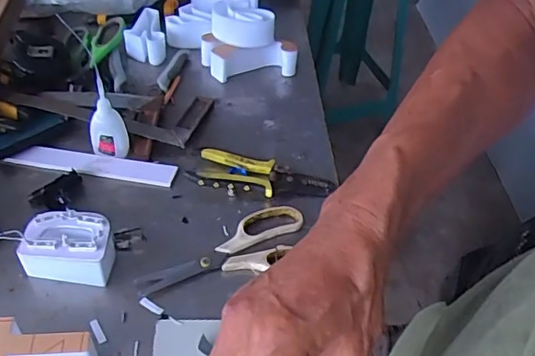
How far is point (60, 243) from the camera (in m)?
0.51
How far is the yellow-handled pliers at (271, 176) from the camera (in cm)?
63.0
